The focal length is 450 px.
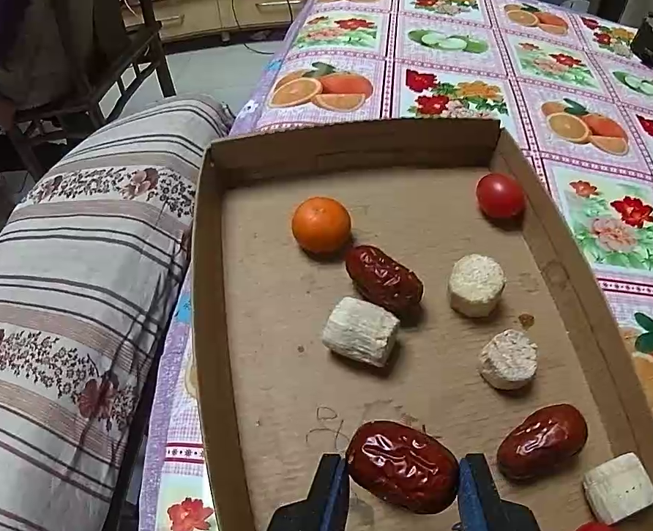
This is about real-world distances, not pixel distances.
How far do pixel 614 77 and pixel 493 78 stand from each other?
6.88 inches

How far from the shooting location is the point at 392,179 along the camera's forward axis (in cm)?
31.0

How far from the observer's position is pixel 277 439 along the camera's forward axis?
0.680 ft

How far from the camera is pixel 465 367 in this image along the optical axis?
22.6cm

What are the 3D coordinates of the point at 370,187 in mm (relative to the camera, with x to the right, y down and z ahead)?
(28, -54, 305)

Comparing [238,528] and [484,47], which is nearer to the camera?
[238,528]

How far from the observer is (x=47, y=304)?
1.582 feet

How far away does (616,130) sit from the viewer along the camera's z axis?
0.361m

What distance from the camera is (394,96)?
1.238ft

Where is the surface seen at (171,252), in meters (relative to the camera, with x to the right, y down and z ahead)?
(-0.207, -0.023, 0.581)

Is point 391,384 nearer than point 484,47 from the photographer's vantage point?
Yes

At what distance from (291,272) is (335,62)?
0.814 ft

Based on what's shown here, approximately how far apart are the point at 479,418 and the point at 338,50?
0.370m

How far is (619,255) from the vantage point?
0.274m

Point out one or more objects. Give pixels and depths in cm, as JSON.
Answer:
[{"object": "striped cushion", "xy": [58, 326], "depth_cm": 46.3}, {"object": "cardboard tray", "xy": [578, 282], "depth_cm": 23.4}, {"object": "red date", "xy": [404, 466], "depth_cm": 10.6}]

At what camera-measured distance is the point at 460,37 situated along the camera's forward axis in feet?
1.489

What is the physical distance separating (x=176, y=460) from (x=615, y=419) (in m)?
0.238

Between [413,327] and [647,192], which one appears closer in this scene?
[413,327]
